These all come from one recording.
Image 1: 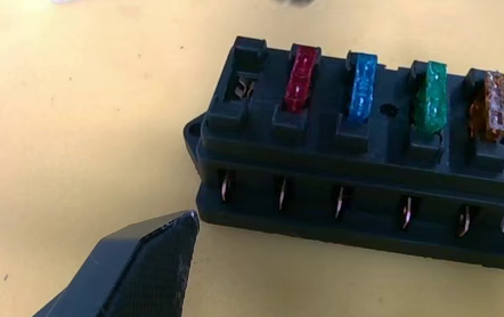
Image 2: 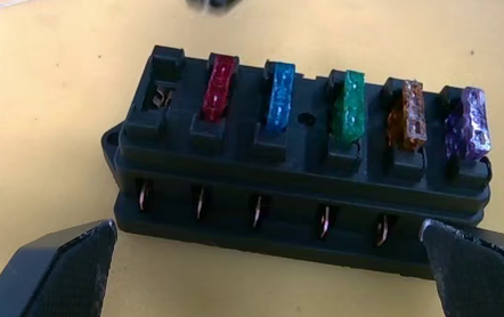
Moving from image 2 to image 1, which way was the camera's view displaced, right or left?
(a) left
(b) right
(a)
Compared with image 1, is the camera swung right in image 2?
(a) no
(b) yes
(b)
